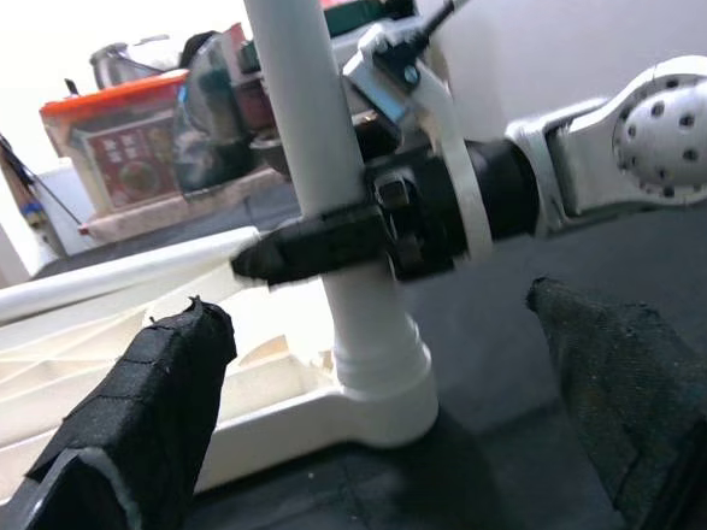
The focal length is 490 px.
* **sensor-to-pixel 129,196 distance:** 113 cm
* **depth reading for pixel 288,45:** 21 cm
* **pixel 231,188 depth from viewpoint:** 115 cm
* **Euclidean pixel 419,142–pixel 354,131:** 3 cm
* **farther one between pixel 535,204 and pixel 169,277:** pixel 169,277
